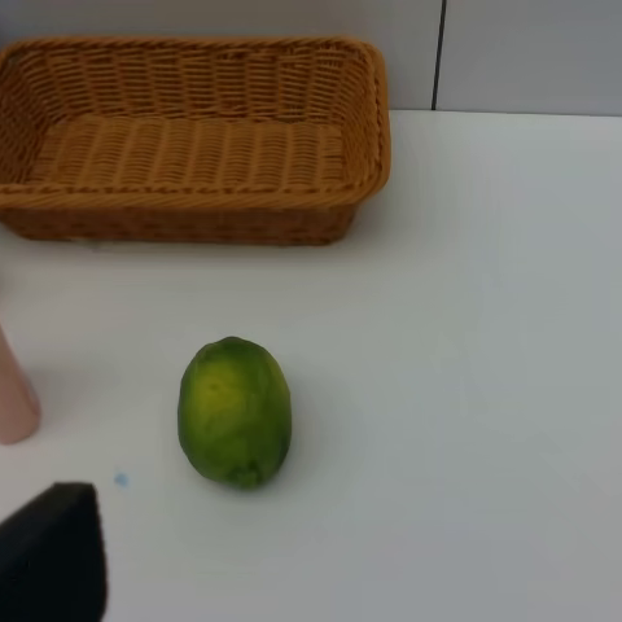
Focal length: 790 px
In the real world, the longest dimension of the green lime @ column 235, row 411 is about eight centimetres.
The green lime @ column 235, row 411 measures six centimetres across.
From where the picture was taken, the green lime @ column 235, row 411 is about thirty-eight centimetres away.
